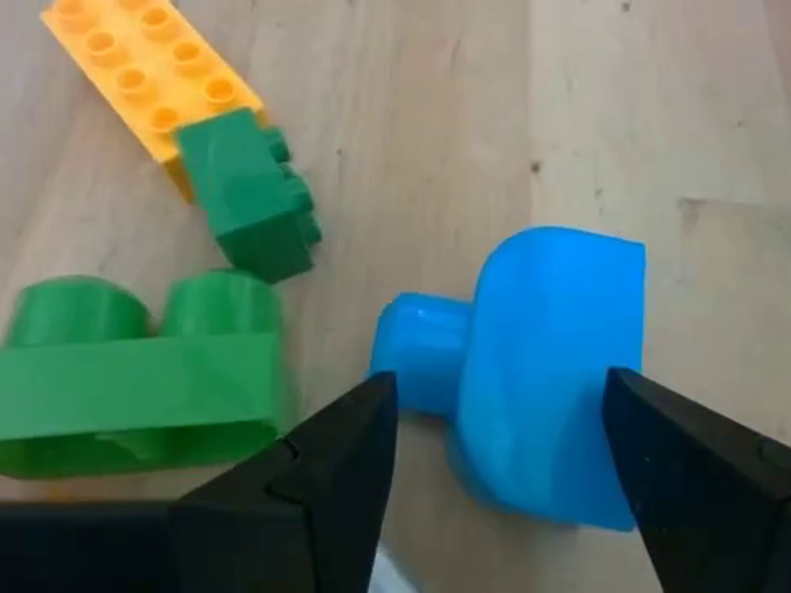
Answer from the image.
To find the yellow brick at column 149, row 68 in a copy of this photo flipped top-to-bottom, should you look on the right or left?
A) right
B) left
B) left
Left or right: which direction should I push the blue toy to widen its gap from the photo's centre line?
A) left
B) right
B) right
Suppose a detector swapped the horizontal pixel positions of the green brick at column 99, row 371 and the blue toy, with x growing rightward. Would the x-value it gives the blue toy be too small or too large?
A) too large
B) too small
B) too small
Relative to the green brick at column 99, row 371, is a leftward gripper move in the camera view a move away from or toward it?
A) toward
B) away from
A) toward
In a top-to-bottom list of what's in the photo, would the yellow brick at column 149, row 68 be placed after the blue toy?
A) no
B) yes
A) no
